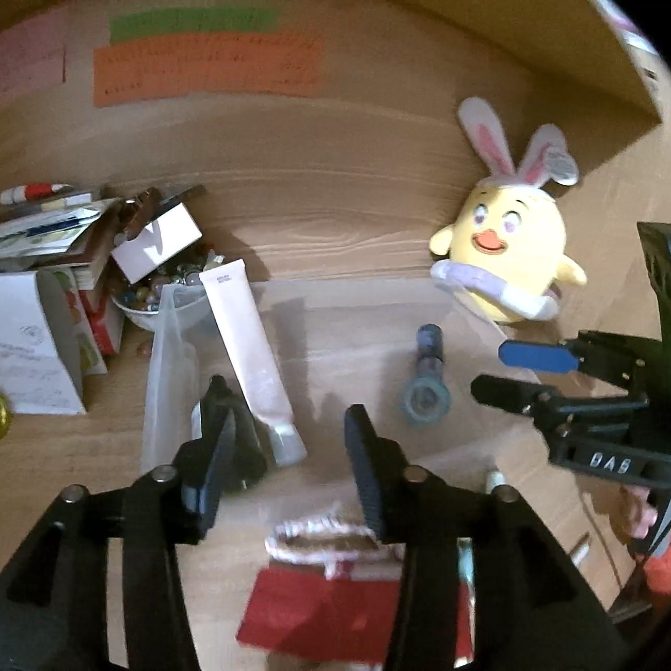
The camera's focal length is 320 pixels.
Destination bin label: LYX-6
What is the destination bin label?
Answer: The destination bin label is LYX-6.
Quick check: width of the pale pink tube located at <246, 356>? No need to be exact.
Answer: My estimate is 3 cm.
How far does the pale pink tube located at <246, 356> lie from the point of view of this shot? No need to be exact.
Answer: I'd say 21 cm.
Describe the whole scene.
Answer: A translucent bin holding a pale tube, a dark bottle-like item and a bluish object sits on a wooden surface. A yellow plush toy stands behind it on the right, and books, papers and a bowl of small items are on the left. Black gripper jaws reach in from the bottom, and another black device is on the right.
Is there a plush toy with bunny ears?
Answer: Yes, there is a plush toy with bunny ears.
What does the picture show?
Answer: It shows black gripper jaws over a clear plastic bin holding a few items on a wooden desk.
